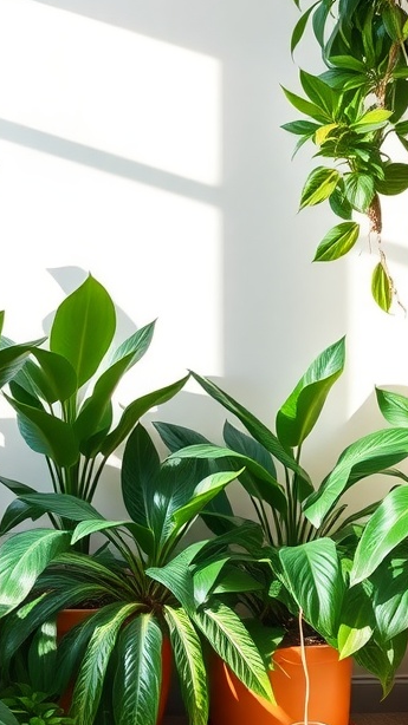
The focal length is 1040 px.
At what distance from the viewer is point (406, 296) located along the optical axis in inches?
105

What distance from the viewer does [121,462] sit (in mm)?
2603

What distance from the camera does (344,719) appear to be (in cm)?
234

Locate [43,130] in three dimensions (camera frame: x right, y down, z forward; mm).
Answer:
(-403, -581, 2553)

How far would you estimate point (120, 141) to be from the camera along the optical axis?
8.43 feet

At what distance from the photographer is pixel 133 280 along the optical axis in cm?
260

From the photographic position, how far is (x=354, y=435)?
2654mm

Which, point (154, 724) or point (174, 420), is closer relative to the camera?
point (154, 724)

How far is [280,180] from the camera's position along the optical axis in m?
2.60

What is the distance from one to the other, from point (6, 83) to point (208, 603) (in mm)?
1343

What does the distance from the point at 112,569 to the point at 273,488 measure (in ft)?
1.30

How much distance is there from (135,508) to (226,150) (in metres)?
0.92

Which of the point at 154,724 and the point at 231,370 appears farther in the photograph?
the point at 231,370

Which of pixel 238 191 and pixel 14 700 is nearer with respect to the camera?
pixel 14 700

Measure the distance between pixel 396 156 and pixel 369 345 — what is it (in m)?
0.48

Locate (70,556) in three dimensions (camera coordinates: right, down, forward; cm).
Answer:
(-28, 41, 220)

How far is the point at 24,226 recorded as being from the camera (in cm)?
257

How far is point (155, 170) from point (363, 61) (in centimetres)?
58

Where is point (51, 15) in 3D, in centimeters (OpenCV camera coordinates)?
(-38, -87, 253)

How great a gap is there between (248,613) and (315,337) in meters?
0.70

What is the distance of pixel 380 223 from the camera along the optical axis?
2350 millimetres
